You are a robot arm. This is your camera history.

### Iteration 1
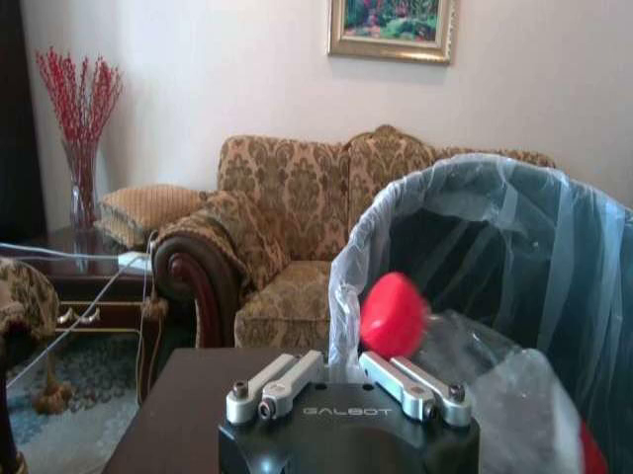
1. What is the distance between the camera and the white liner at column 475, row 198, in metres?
Its depth is about 0.29 m.
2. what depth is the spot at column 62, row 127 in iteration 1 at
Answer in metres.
Roughly 1.81 m from the viewpoint.
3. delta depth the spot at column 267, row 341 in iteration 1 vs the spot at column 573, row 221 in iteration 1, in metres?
It's 1.01 m deeper.

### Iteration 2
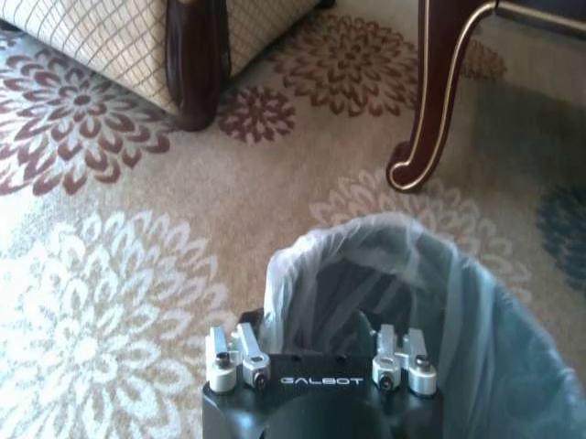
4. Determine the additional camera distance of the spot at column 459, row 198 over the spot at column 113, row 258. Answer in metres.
I'd say 0.17 m.
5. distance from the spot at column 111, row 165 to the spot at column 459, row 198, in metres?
It comes to 0.86 m.
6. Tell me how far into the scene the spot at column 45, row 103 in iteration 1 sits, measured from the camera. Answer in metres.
Roughly 1.99 m.
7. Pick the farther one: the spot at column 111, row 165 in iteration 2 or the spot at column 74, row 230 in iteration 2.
Probably the spot at column 111, row 165 in iteration 2.
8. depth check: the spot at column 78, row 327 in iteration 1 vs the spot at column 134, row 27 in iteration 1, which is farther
The more distant is the spot at column 134, row 27 in iteration 1.
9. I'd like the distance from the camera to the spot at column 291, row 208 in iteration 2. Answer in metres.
The spot at column 291, row 208 in iteration 2 sits about 0.69 m away.
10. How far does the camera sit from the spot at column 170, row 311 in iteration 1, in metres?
1.34 m.
